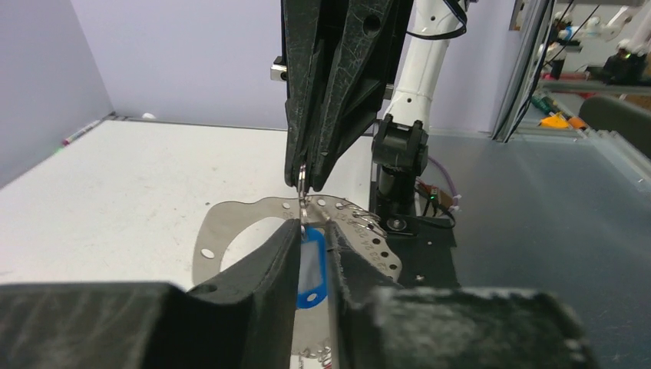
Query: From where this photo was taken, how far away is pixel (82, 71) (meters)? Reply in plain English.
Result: In camera coordinates, pixel (82, 71) has a depth of 0.839 meters.
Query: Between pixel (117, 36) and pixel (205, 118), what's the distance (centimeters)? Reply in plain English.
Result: The straight-line distance between pixel (117, 36) and pixel (205, 118) is 28.2 centimeters.
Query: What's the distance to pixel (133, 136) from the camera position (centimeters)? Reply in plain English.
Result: Pixel (133, 136) lies at roughly 80.8 centimeters from the camera.
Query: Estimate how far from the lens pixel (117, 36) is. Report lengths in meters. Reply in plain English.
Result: The camera is separated from pixel (117, 36) by 0.820 meters.
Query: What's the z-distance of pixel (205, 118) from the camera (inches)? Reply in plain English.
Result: The camera sees pixel (205, 118) at a depth of 36.1 inches.
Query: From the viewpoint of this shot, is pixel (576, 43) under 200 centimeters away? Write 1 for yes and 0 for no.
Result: 1
